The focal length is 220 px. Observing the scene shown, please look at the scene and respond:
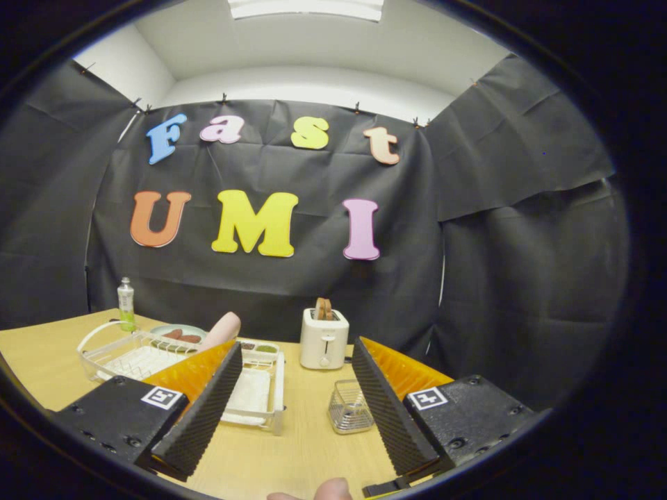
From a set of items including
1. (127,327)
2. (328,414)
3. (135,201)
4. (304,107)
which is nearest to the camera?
(328,414)

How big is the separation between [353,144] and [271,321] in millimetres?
1047

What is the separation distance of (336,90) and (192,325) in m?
1.715

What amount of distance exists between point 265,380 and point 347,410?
251 millimetres

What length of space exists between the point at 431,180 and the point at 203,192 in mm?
1125

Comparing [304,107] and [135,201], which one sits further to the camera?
[304,107]

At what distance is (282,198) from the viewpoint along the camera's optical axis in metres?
0.924

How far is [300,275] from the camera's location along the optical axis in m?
0.898

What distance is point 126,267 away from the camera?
68.9cm

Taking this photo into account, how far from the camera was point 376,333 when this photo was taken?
3.098ft

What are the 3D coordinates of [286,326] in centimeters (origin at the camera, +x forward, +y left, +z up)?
(85.2, 18.4, -36.0)

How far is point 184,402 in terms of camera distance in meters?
0.052

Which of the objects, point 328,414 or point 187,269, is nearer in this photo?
point 328,414

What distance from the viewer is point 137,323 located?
1.885 ft

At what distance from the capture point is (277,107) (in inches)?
37.12

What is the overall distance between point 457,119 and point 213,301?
1.522 meters

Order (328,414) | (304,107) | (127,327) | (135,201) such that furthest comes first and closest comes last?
(304,107)
(135,201)
(127,327)
(328,414)

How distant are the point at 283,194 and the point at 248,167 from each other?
0.742 ft

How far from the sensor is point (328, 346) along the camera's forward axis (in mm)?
534

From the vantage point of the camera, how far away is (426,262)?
100.0 cm

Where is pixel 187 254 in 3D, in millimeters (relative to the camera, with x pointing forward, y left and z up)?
(793, 602, -19)

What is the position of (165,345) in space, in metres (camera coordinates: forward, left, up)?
(0.441, 0.462, -0.314)

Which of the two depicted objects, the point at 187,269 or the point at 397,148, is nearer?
the point at 187,269
